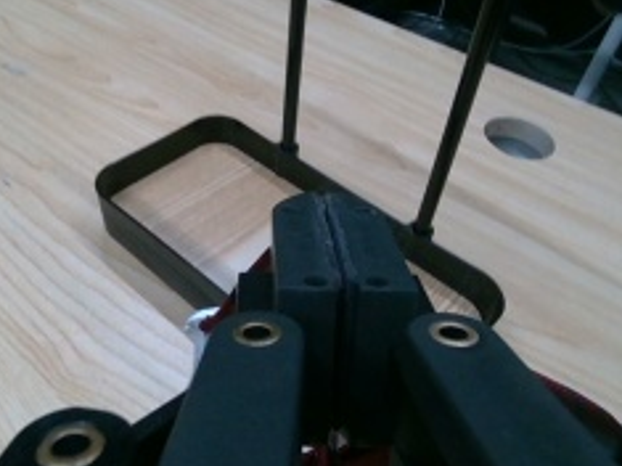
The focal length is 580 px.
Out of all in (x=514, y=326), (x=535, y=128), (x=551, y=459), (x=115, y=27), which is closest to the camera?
(x=551, y=459)

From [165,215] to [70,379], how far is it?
0.099 meters

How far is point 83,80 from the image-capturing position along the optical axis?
1.331ft

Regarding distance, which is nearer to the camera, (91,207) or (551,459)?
(551,459)

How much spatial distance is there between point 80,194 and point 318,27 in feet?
0.898

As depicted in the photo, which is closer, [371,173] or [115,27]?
[371,173]

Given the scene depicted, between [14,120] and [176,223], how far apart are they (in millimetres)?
153

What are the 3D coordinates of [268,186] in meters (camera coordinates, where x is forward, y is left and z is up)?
(0.333, 0.025, 0.027)

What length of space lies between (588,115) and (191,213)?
31.8cm

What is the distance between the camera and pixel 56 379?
245mm

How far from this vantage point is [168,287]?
28.6 centimetres

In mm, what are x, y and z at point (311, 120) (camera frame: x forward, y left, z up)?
(401, 1, 79)

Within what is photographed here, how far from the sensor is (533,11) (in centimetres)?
194.6

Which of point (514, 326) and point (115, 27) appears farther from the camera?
point (115, 27)

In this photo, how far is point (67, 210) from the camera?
1.032ft

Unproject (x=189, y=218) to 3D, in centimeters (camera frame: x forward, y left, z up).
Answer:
(30.8, 6.6, 0.8)

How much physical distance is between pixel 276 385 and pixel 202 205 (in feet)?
0.859

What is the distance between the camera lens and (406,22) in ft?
6.309

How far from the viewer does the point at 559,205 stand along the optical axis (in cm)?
36.8

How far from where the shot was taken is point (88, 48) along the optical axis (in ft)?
1.433

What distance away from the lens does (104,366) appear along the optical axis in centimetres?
25.2

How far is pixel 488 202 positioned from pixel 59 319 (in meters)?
0.254

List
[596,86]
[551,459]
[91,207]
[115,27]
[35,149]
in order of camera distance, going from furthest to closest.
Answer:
1. [596,86]
2. [115,27]
3. [35,149]
4. [91,207]
5. [551,459]
